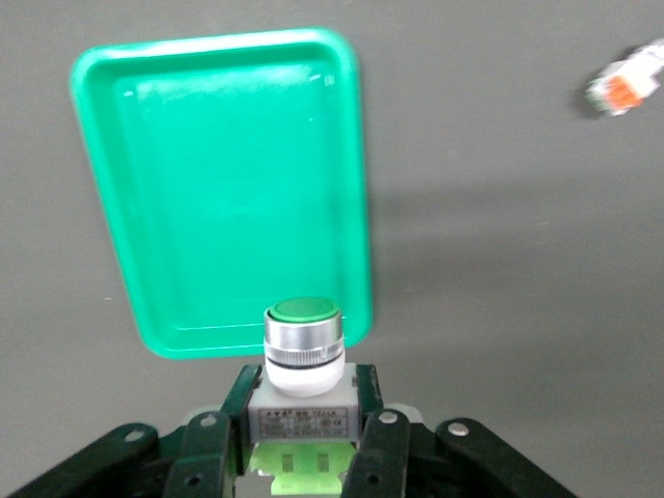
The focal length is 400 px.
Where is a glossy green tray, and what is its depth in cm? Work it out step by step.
Pixel: (224, 139)
Edge pixels: (211, 38), (239, 354)
Span in pixels = √((239 − 211)² + (354 − 38)²) = 317 px
Actual span ≈ 33.2 cm
Depth = focal length × actual span / span in pixels = 400 × 33.2 / 317 = 41.9 cm
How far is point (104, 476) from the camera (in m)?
0.094
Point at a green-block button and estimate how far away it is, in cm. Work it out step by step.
Pixel: (301, 310)
Edge pixels: (269, 310), (339, 310)
Span in pixels = 339 − 269 = 70 px
Actual span ≈ 2.6 cm
Depth = focal length × actual span / span in pixels = 400 × 2.6 / 70 = 14.9 cm
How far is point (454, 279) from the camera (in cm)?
46.7
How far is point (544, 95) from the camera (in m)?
0.398
